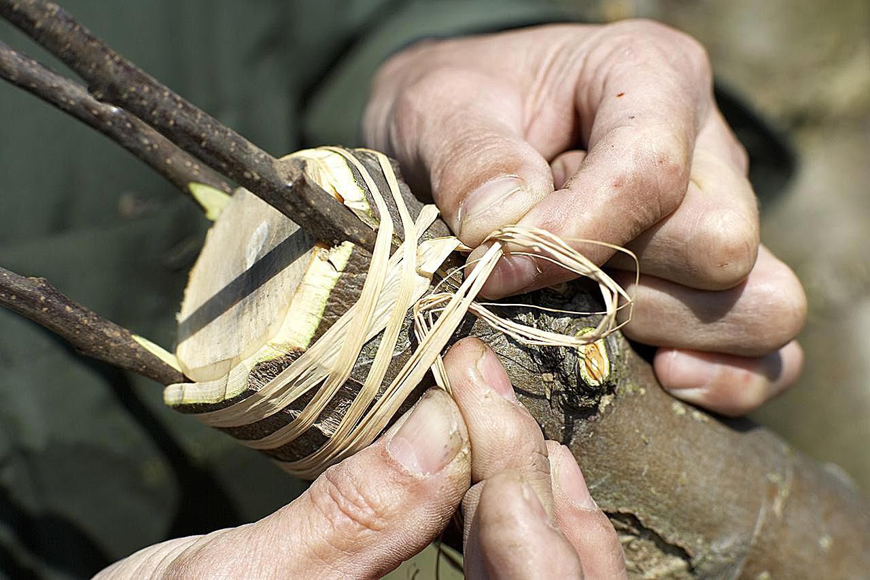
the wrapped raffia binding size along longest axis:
130 millimeters
